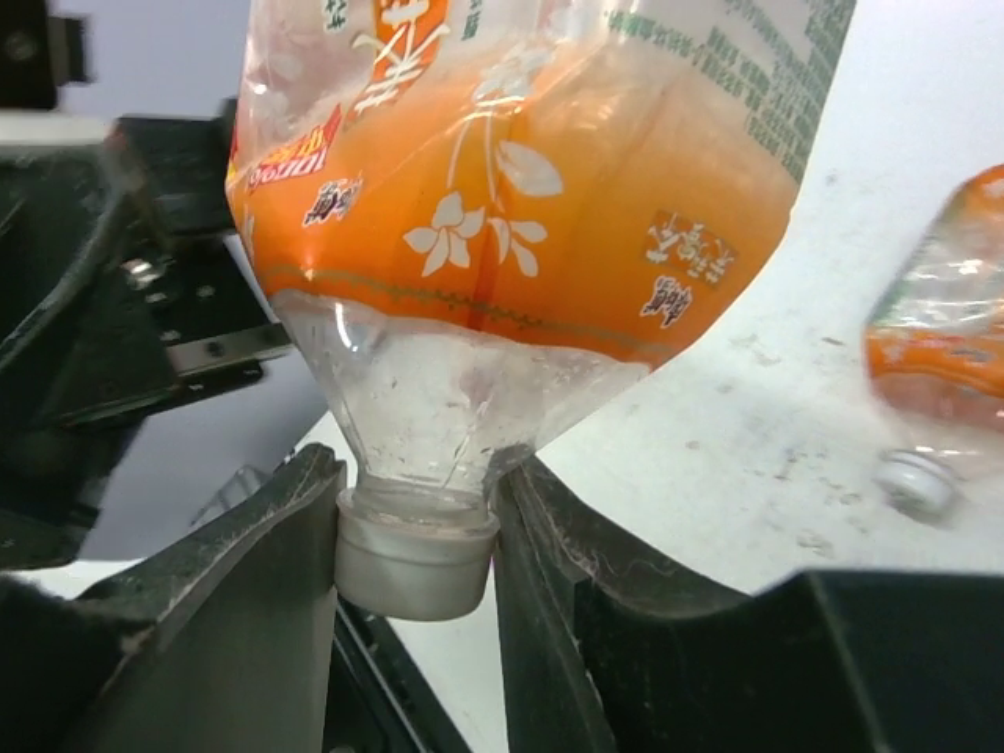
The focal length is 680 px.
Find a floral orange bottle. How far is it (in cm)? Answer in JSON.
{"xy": [982, 336], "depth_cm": 33.7}
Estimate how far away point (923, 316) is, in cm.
36.4
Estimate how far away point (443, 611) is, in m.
0.107
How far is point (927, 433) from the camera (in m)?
0.369
